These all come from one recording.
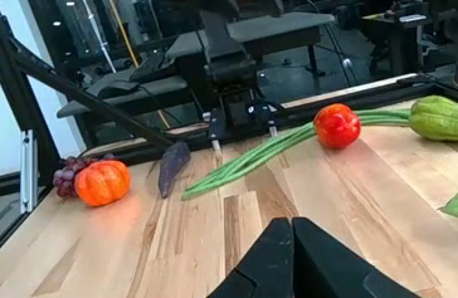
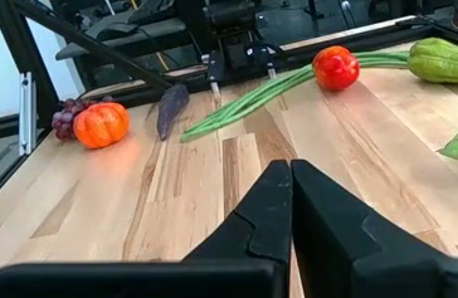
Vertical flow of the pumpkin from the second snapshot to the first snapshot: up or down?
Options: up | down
down
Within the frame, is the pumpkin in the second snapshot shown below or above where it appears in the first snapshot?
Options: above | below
above
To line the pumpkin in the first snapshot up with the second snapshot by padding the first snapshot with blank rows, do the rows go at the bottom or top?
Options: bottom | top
bottom
